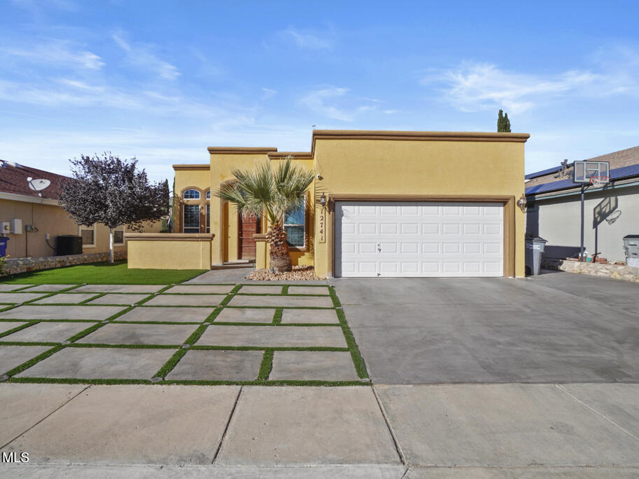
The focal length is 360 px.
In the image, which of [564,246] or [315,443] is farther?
[564,246]

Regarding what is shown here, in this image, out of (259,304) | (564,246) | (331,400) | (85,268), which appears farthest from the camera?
(564,246)

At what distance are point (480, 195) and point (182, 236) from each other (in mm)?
10441

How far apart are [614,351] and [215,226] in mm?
12974

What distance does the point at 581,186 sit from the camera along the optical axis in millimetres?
14851

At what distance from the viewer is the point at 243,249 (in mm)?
15883

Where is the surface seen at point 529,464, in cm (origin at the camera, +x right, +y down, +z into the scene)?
(164, 176, 292)

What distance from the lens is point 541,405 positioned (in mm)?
3853

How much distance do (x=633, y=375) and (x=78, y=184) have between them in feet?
57.9

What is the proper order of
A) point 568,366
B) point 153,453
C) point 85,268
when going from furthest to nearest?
1. point 85,268
2. point 568,366
3. point 153,453

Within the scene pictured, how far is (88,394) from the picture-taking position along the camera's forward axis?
12.7ft

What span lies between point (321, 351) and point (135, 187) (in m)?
13.5

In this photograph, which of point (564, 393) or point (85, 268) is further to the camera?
point (85, 268)

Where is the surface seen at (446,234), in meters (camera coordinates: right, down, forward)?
(4.06, -0.16, 11.84)

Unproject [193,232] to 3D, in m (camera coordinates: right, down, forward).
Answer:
(-6.35, -0.35, 18.10)

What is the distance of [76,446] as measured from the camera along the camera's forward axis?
298 cm

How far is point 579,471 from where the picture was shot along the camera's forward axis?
285 cm

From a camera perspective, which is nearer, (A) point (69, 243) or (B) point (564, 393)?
(B) point (564, 393)

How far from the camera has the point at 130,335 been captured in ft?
19.0

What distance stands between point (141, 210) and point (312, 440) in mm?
15075

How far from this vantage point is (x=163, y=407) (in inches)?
143

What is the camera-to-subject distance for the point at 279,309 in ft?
24.8

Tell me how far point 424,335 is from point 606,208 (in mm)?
13327
